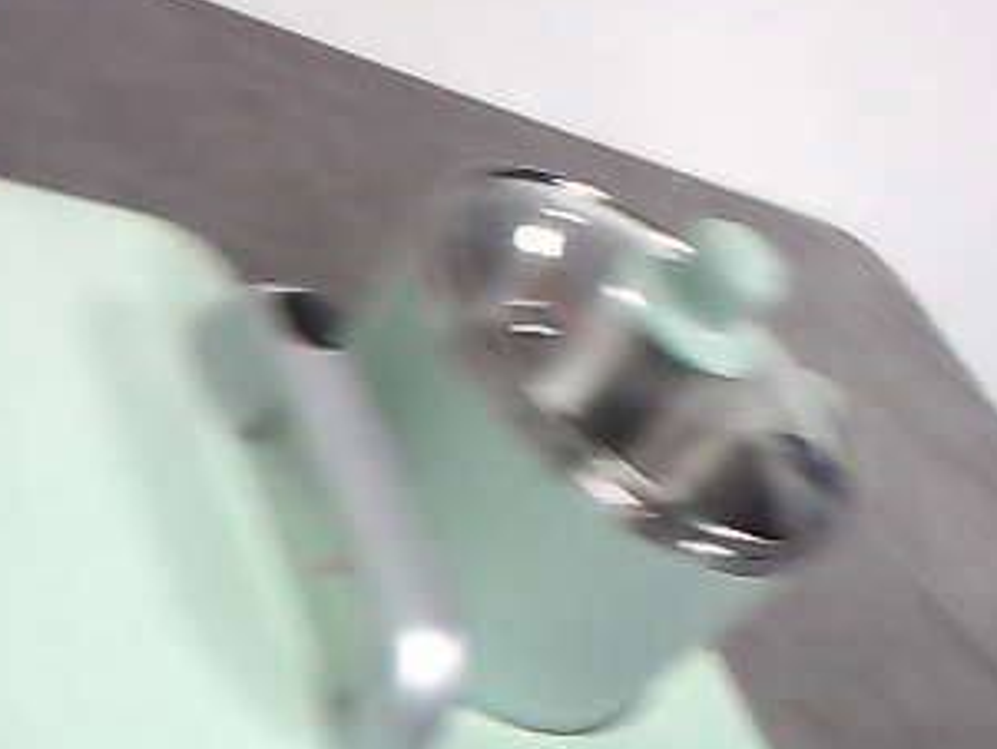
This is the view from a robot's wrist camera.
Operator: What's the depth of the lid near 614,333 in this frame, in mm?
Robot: 432 millimetres
